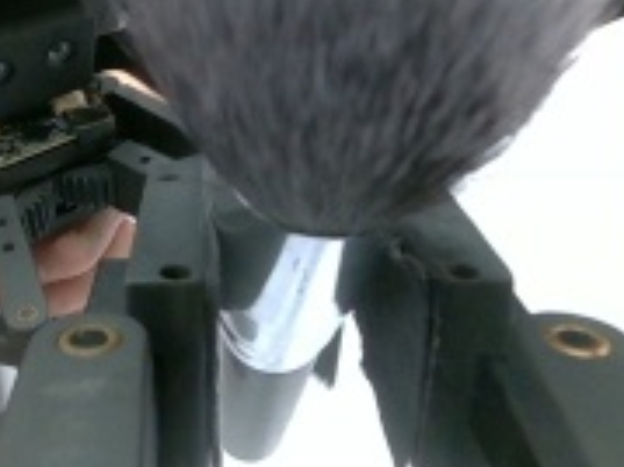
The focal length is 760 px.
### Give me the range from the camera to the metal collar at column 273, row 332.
Estimated at 10 centimeters.

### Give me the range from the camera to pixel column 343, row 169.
Estimated at 6 centimeters.

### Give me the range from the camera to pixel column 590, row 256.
Estimated at 34 centimeters.

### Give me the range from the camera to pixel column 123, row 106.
Estimated at 23 centimeters.

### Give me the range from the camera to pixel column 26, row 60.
Estimated at 20 centimeters.

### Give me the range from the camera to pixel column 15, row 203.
Estimated at 20 centimeters.

